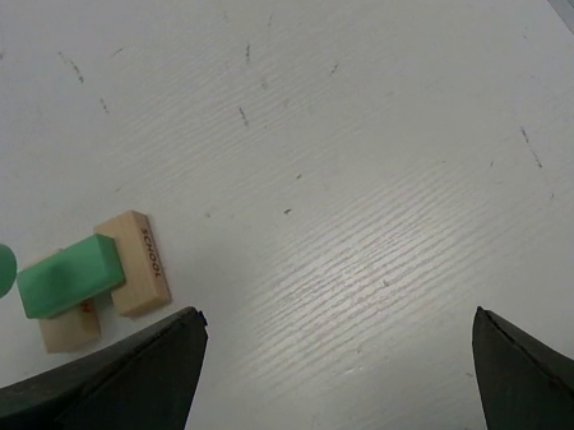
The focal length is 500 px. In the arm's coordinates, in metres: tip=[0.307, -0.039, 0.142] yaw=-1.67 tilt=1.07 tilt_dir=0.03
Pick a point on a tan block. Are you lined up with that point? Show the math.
Tan block: at (144, 291)
Where the gripper would land, going straight down: (400, 336)
Offset right in the image ~ -0.149 m
Offset up in the image ~ 0.025 m
Image right, in the arm's axes = (cos(yaw), sin(yaw)) = (cos(-1.67), sin(-1.67)) = (-0.099, -0.995)
Image up, in the arm's axes = (-sin(yaw), cos(yaw)) = (0.995, -0.099)
Move = offset right * image right + offset up * image up = -0.149 * (-0.099, -0.995) + 0.025 * (0.995, -0.099) = (0.040, 0.146) m
Target = tip + move = (0.307, -0.039) + (0.040, 0.146) = (0.347, 0.107) m
Length of the move = sqrt(0.040**2 + 0.146**2) = 0.151 m
Lined up (within 0.02 m)? 0.151 >= 0.02, so no
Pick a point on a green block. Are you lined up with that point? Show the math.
Green block: at (84, 271)
Where the gripper would land, going straight down: (400, 336)
Offset right in the image ~ -0.178 m
Offset up in the image ~ 0.036 m
Image right, in the arm's axes = (cos(yaw), sin(yaw)) = (cos(-1.67), sin(-1.67)) = (-0.099, -0.995)
Image up, in the arm's axes = (-sin(yaw), cos(yaw)) = (0.995, -0.099)
Move = offset right * image right + offset up * image up = -0.178 * (-0.099, -0.995) + 0.036 * (0.995, -0.099) = (0.053, 0.174) m
Target = tip + move = (0.307, -0.039) + (0.053, 0.174) = (0.360, 0.135) m
Length of the move = sqrt(0.053**2 + 0.174**2) = 0.182 m
Lined up (within 0.02 m)? 0.182 >= 0.02, so no
